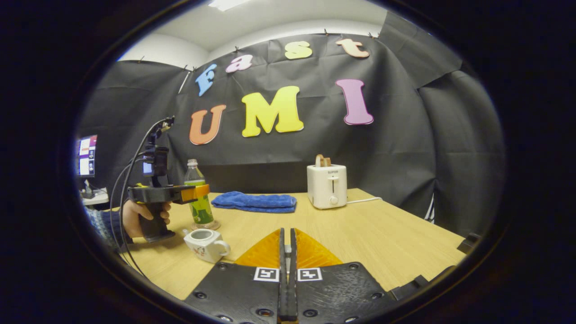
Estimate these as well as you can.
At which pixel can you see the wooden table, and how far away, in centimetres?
column 382, row 238, 22.9 cm

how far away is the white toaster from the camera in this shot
I'd say 46.7 cm.

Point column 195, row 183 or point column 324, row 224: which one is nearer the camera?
I'd say point column 195, row 183.

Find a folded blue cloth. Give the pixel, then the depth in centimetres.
column 254, row 202, 51.3 cm

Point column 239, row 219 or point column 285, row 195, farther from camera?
Point column 285, row 195 is more distant.

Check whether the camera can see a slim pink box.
no

